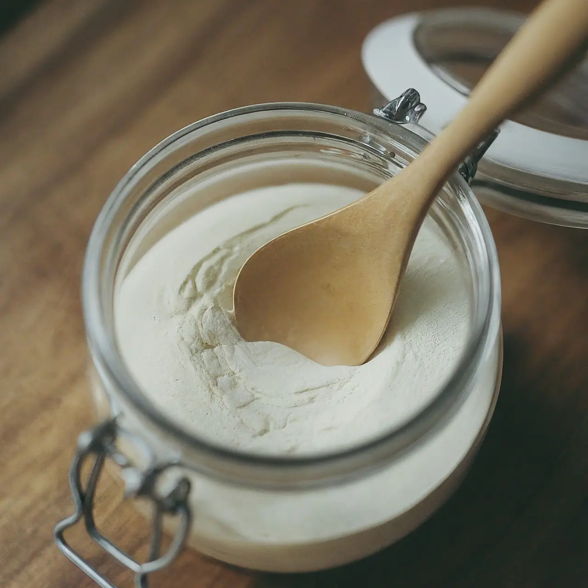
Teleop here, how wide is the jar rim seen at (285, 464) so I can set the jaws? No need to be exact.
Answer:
9 cm
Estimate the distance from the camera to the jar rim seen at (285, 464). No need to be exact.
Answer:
22 cm
